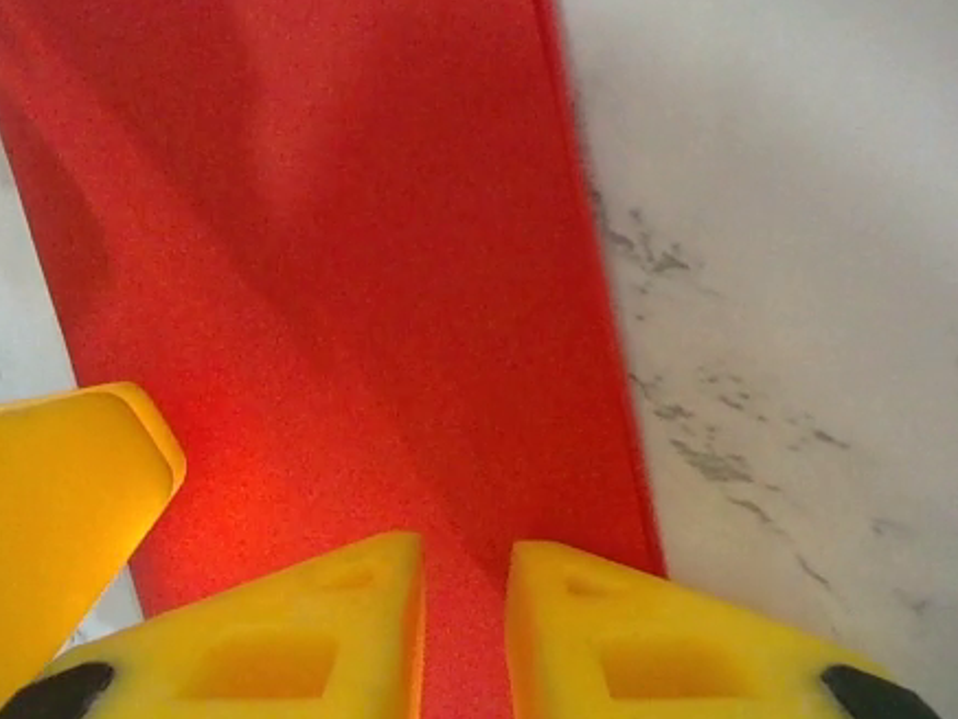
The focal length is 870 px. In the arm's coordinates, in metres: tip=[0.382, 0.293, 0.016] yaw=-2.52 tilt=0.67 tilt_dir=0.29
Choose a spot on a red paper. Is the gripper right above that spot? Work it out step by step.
Red paper: pixel (281, 88)
Going straight down, the gripper lands at: (491, 568)
Gap right in the image ≈ -0.027 m
Gap up in the image ≈ 0.051 m
Image right, in the arm's axes = (cos(yaw), sin(yaw)) = (cos(-2.52), sin(-2.52)) = (-0.813, -0.582)
Image up, in the arm's axes = (-sin(yaw), cos(yaw)) = (0.582, -0.813)
Move = gap right * image right + gap up * image up = -0.027 * (-0.813, -0.582) + 0.051 * (0.582, -0.813) = (0.052, -0.026) m
New position = tip + move = (0.382, 0.293) + (0.052, -0.026) = (0.434, 0.267) m
Distance to move = sqrt(0.052^2 + (-0.026)^2) = 0.058 m
Lined up (within 0.02 m)? 0.058 >= 0.02, so no
